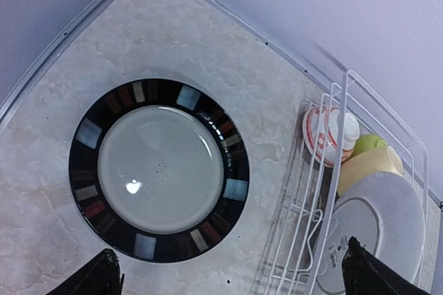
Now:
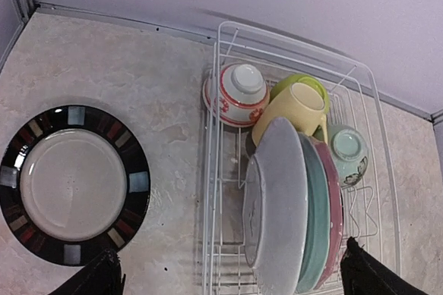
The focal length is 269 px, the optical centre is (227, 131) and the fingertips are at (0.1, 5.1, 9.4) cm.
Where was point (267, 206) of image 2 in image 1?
[384, 246]
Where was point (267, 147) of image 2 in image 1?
[384, 194]
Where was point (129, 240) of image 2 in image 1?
[213, 246]
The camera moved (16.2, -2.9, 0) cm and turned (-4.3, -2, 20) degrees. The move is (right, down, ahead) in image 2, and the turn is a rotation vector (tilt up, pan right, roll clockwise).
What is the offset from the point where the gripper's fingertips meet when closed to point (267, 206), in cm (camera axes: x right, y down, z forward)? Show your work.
In image 1: (384, 246)
Lens distortion: too large to triangulate
Depth by eye ≈ 23.0 cm
Right of the camera ≈ 3.6 cm
Down from the camera ≈ 6.6 cm
Offset = (right, down, depth) − fingertips = (3.6, 6.6, 23.0) − (0.1, 5.1, 9.4) = (3.5, 1.5, 13.6) cm
Would the fingertips close on that exact spot? no
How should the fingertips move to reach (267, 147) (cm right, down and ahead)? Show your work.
In image 1: (384, 194)
Lens distortion: too large to triangulate
Depth by eye ≈ 26.2 cm
Right of the camera = (x − centre x) × depth ÷ focal length = (267 − 227) × 26.2 ÷ 269 = 3.9 cm
Down from the camera = (y − centre y) × depth ÷ focal length = (147 − 131) × 26.2 ÷ 269 = 1.6 cm
Offset = (right, down, depth) − fingertips = (3.9, 1.6, 26.2) − (0.1, 5.1, 9.4) = (3.8, -3.5, 16.8) cm
Would the fingertips close on that exact spot? no
